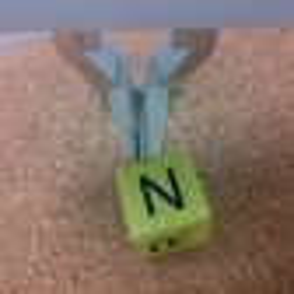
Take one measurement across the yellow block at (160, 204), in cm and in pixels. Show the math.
Real size ≈ 3.1 cm
Opposite edges: (129, 213), (200, 195)
Size in the image = √((200 - 129)² + (213 - 195)²) = 73 px
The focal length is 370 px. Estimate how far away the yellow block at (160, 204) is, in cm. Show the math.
Depth = focal length · real size / size in the image = 370 · 3.1 / 73 = 15.7 cm
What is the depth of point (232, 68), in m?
0.268
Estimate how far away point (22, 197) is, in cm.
21.8
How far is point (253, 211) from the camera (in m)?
0.191
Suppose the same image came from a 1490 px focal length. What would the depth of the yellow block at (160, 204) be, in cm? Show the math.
Depth = focal length · real size / size in the image = 1490 · 3.1 / 73 = 63.3 cm
